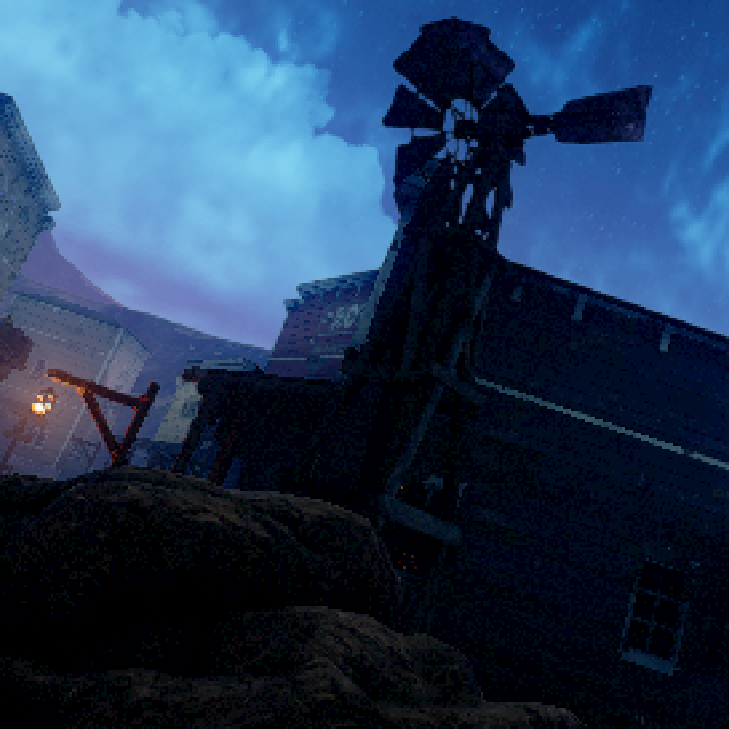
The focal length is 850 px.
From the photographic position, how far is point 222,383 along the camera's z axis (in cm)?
1444

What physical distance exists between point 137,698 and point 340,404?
6116 mm

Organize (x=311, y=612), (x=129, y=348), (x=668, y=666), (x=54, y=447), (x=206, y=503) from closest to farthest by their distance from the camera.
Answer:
1. (x=311, y=612)
2. (x=206, y=503)
3. (x=668, y=666)
4. (x=54, y=447)
5. (x=129, y=348)

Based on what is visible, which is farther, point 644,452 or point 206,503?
point 644,452

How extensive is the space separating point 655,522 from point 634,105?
7.77 meters

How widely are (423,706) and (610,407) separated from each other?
11.7 m

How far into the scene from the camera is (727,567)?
14.0m

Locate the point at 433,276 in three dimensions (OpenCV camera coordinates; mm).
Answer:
(849, -1056, 10041)

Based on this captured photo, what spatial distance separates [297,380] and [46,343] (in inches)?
2183

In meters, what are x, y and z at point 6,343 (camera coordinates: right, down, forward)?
(-13.80, -1.20, 37.08)

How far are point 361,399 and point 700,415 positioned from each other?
19.2ft

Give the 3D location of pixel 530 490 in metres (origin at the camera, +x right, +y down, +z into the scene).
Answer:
(2.78, 2.00, 14.26)

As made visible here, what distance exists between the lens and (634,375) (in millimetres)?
14635

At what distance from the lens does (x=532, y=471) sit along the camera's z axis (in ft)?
47.0

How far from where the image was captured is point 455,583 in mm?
13996

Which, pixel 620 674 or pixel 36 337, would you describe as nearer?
pixel 620 674

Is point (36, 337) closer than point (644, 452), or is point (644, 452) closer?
point (644, 452)

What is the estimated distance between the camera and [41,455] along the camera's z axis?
64.4 metres

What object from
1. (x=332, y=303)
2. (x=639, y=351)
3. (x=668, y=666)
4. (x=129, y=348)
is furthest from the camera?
(x=129, y=348)

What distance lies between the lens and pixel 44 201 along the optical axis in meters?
44.0

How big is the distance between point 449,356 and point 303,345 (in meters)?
32.5

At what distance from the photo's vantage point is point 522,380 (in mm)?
14606

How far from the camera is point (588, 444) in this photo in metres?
14.4
